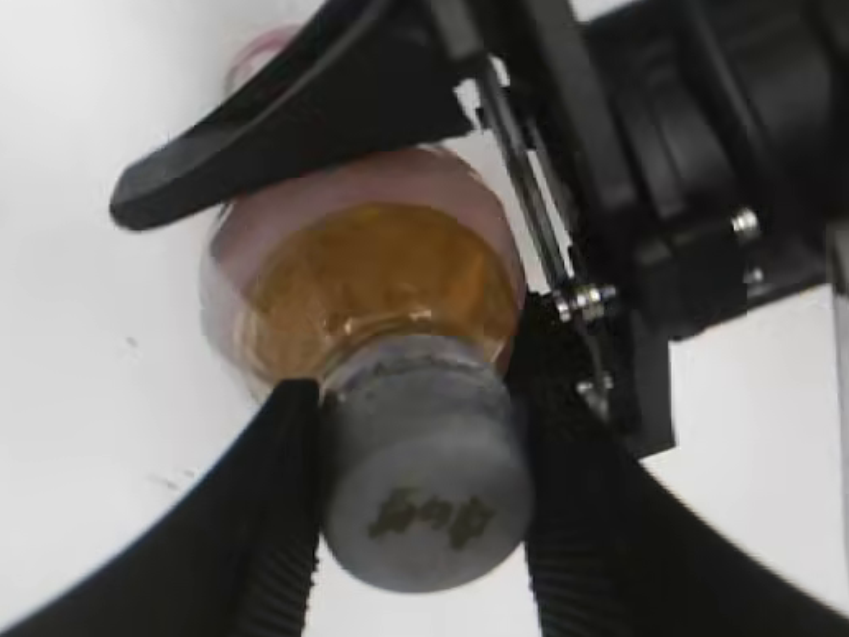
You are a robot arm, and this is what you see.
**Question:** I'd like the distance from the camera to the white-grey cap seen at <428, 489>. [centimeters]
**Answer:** 10.4 cm from the camera.

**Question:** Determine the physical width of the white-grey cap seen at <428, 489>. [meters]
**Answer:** My estimate is 0.026 m.

